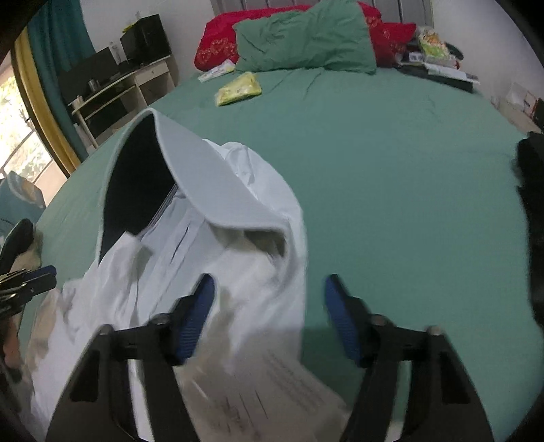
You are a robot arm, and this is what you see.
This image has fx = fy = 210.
more distant: the spot at (274, 77) or the spot at (373, 334): The spot at (274, 77)
the spot at (332, 71) range from camera: 0.502 m
depth reading for the spot at (254, 383): 0.097 m
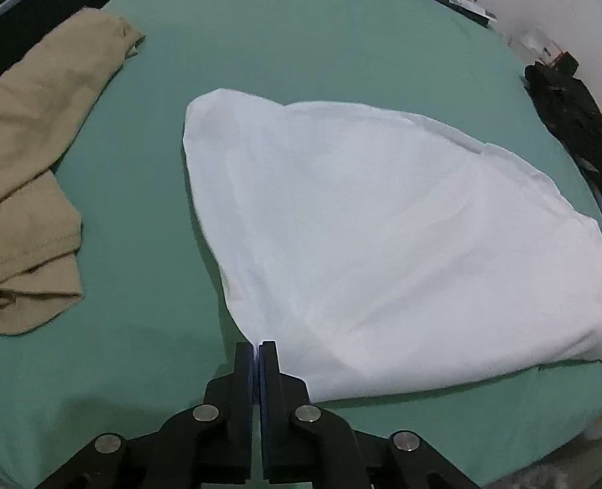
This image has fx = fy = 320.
more distant: the spot at (271, 17) or the spot at (339, 270): The spot at (271, 17)
the spot at (424, 427) range from camera: 0.160 m
depth reading for the spot at (443, 415): 0.167 m
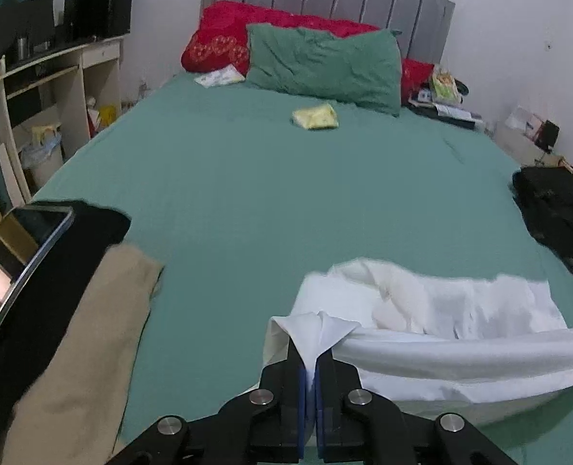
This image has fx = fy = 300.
more distant: the spot at (410, 44) or the spot at (300, 29): The spot at (410, 44)
the spot at (193, 191) range from camera: 0.472 m
depth reading for the spot at (126, 210): 0.420 m
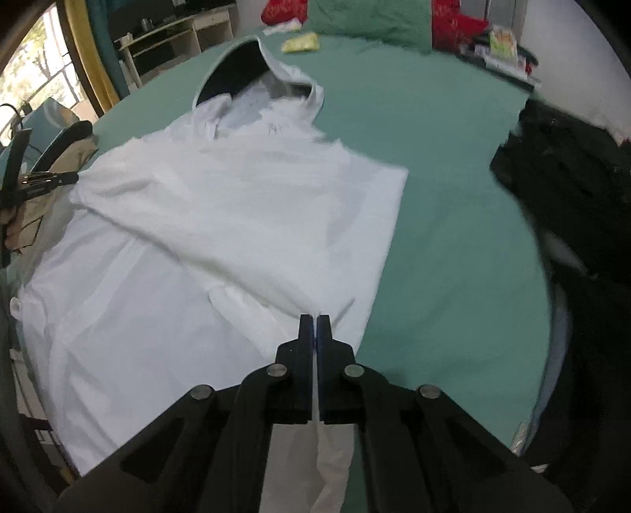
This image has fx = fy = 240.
more distant: the spot at (370, 290) or the spot at (449, 171): The spot at (449, 171)
the spot at (159, 396) range from camera: 0.130 m
depth reading for the spot at (278, 110): 0.273 m
